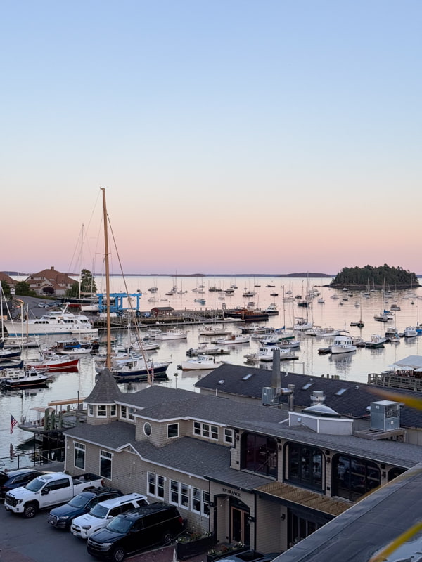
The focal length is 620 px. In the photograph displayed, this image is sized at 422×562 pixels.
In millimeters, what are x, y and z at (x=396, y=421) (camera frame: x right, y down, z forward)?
(7252, 5518, 24078)

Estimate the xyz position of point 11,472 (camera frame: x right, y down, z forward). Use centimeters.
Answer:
(-945, 909, 2917)

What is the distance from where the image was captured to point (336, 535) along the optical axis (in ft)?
14.0

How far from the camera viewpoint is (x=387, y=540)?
13.2 feet

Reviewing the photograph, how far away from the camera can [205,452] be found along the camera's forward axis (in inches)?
993

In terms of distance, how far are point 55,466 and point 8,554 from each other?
11034mm

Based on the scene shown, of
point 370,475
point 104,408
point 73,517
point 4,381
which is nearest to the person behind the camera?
point 370,475

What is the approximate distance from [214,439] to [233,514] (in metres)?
4.40

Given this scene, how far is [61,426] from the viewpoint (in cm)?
4034

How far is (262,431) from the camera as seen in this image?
857 inches

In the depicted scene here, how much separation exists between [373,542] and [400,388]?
118 ft

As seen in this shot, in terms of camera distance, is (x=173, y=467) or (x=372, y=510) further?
(x=173, y=467)

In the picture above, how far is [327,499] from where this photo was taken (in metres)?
19.7

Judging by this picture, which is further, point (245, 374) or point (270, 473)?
point (245, 374)

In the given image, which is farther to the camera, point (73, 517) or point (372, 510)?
point (73, 517)

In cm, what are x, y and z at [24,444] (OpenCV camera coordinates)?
(-1325, 1160, 4366)

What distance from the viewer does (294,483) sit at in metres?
21.0

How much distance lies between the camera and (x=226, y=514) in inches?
874

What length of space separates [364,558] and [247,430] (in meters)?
18.9

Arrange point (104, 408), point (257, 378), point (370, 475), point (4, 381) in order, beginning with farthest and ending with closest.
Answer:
point (4, 381) → point (257, 378) → point (104, 408) → point (370, 475)

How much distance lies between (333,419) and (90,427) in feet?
43.0

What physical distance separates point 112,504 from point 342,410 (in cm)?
1297

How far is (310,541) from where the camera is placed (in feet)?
14.0
